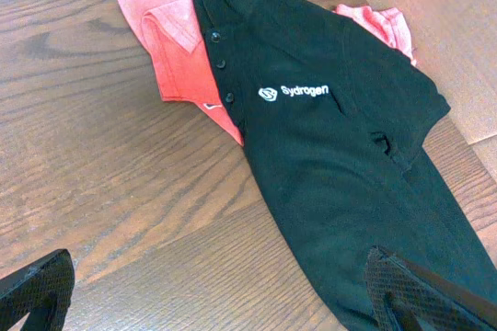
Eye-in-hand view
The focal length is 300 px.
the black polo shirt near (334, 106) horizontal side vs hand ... right
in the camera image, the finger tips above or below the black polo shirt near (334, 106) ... below
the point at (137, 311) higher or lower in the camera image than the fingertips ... lower
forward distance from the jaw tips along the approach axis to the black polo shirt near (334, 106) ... 282 mm
